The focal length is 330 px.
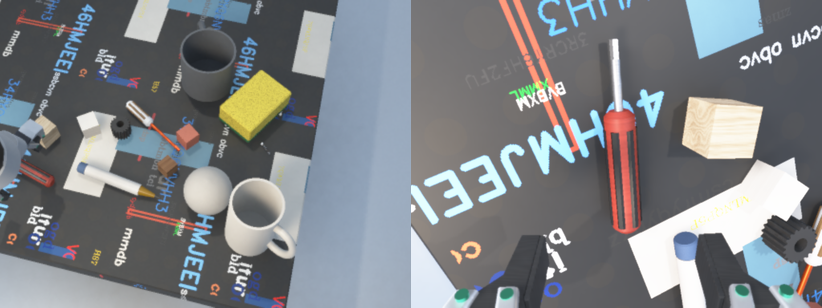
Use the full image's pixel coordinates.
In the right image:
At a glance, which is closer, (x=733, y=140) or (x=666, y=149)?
(x=733, y=140)

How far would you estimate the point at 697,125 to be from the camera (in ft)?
0.623

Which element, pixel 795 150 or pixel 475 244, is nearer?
pixel 475 244

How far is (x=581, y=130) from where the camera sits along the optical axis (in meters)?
0.186

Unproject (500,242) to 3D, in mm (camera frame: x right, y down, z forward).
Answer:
(-67, 51, 191)

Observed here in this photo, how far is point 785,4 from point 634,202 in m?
0.150

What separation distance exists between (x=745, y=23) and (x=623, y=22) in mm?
76

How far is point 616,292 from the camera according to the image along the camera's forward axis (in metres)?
0.227

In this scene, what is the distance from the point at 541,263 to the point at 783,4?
0.652 feet

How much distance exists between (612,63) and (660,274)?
0.150 metres

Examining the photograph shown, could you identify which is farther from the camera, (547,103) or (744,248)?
(744,248)

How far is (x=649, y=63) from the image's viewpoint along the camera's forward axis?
18.6cm

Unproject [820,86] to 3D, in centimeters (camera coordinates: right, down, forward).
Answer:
(13.9, -4.6, 22.6)

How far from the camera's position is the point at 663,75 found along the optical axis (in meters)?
0.191

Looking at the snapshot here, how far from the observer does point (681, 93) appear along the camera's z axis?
0.197 m

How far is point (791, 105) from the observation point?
22.3 centimetres

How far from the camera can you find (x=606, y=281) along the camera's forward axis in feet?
0.728
